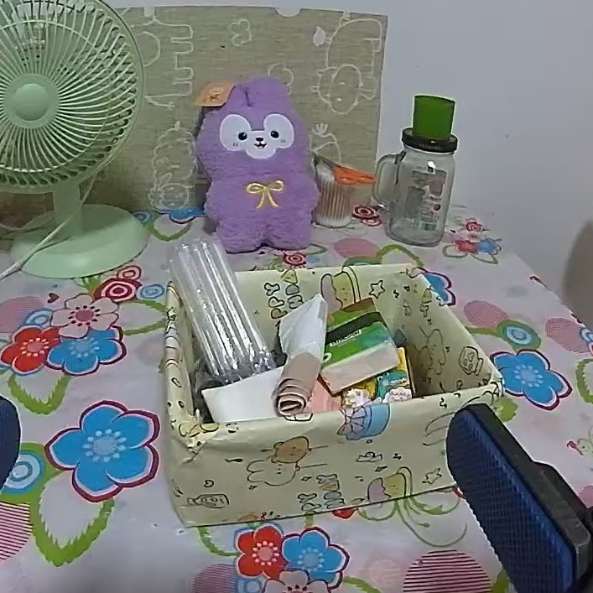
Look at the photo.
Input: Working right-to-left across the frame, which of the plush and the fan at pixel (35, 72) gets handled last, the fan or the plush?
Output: the fan
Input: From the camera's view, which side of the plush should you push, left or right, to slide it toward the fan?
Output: right
